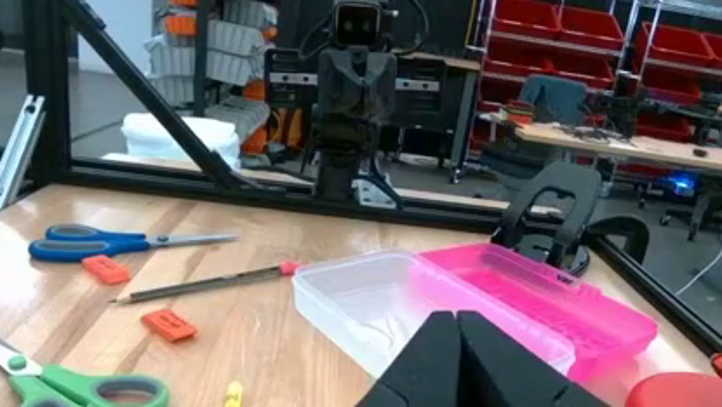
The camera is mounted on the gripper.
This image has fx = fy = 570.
Does pixel 392,313 lie farther from the camera than pixel 501,360? Answer yes or no.
Yes.
Could you estimate how far pixel 667,261 is from the camera (cm)? Roughly is fine.
325
Could you work out the distance between pixel 568,253 and pixel 392,313 (cm)? Roughly is fine.
24
At what distance from the camera does pixel 425,148 appear (cm)? Roughly is fine.
470
Of pixel 646,39 and pixel 568,253, which is a longer way from the camera?
pixel 646,39
From the camera's point of view, is pixel 649,395 more than 20 centimeters away? Answer yes or no.
Yes.
What is the direct line distance between pixel 501,360 and pixel 649,395 (cm)? Roughly is fine.
37
